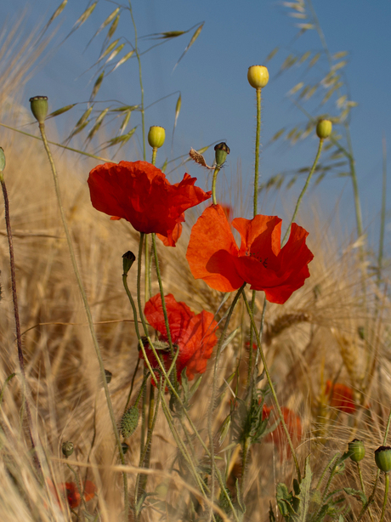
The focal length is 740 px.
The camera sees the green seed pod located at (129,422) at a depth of 0.437m.
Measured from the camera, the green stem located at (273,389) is 0.404m away.
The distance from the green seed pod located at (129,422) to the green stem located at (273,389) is 0.091m.
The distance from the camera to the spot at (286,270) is 0.427m.
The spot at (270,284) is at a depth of 0.422m.
